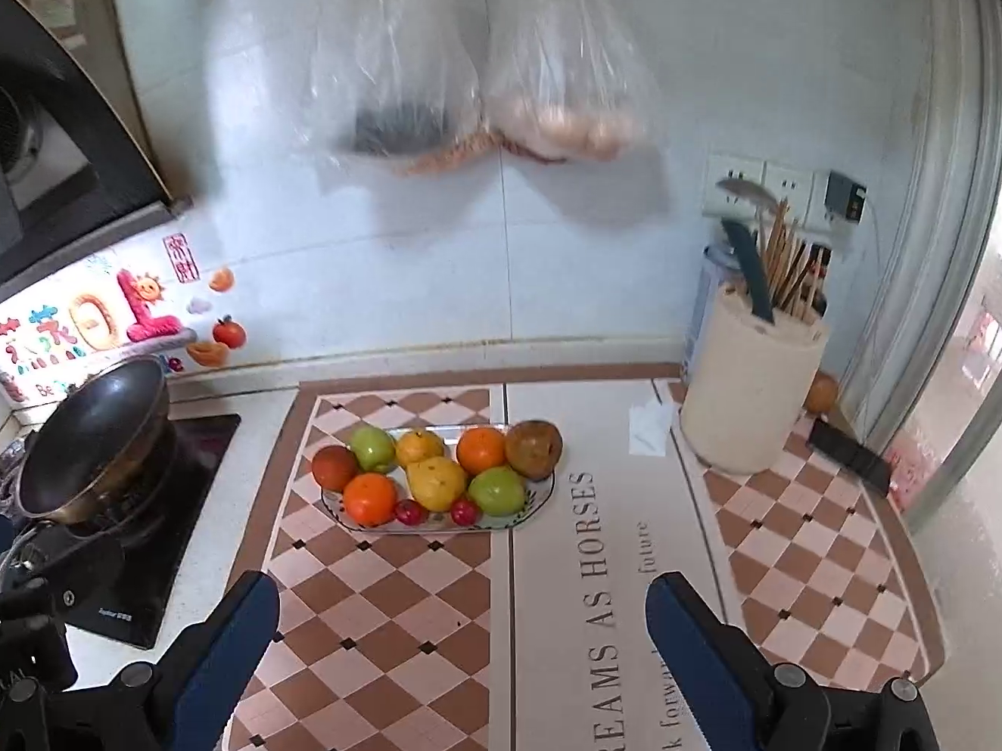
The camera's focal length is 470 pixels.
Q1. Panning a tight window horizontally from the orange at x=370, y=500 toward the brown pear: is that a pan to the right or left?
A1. right

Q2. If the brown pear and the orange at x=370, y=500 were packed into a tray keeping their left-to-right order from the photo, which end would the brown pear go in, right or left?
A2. right

